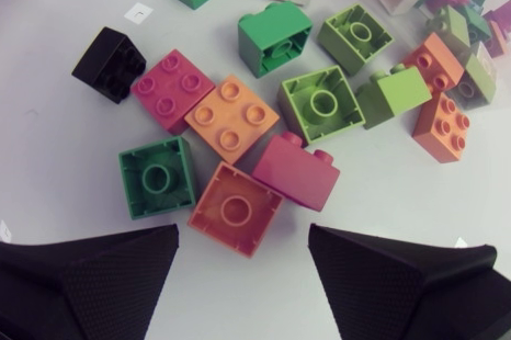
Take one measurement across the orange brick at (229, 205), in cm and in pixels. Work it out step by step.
Actual size ≈ 3.1 cm
Endpoints: (204, 192), (268, 226)
Size in the image = √((268 − 204)² + (226 − 192)²) = 72 px
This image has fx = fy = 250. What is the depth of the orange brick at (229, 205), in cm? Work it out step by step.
Depth = focal length × actual size ÷ size in the image = 250 × 3.1 ÷ 72 = 10.8 cm
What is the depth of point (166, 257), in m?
0.094
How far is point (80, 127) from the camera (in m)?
0.129
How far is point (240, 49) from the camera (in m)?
0.124
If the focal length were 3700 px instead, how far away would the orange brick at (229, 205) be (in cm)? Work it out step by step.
Depth = focal length × actual size ÷ size in the image = 3700 × 3.1 ÷ 72 = 159.3 cm
